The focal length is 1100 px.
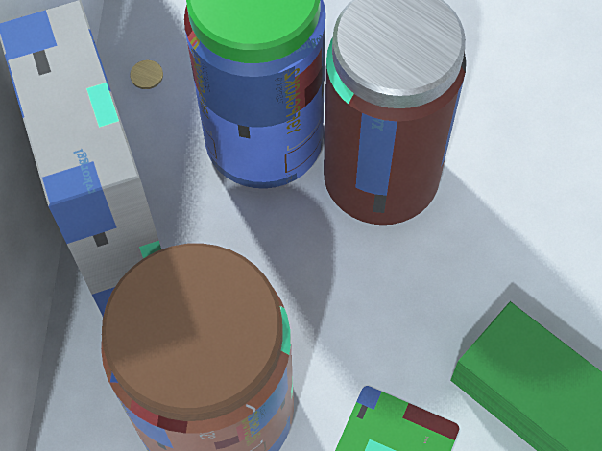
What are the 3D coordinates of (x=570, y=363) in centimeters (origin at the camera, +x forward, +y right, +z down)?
(54.7, 13.3, 6.8)

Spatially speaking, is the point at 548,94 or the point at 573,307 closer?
the point at 573,307

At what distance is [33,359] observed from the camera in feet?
1.865

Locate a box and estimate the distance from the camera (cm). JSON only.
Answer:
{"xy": [79, 144], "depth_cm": 44.3}

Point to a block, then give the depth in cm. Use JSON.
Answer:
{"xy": [551, 394], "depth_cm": 54.1}

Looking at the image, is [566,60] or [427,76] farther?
[566,60]

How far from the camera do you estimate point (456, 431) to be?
567mm

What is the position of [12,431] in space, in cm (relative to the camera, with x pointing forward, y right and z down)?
(53.8, -14.2, 10.1)

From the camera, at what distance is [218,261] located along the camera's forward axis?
46.8cm

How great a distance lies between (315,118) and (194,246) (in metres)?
0.141

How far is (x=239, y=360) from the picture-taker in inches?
17.70

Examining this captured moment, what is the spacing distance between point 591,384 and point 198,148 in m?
0.256

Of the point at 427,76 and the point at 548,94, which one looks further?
the point at 548,94

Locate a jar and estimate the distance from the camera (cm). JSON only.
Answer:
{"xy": [391, 102], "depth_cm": 49.9}

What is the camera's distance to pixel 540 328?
55.5cm

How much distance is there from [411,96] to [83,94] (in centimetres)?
14.5

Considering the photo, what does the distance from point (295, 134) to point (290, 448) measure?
0.533 feet

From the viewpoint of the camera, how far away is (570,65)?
66.1 centimetres

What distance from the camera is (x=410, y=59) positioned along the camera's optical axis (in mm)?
499

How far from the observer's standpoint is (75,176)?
437mm
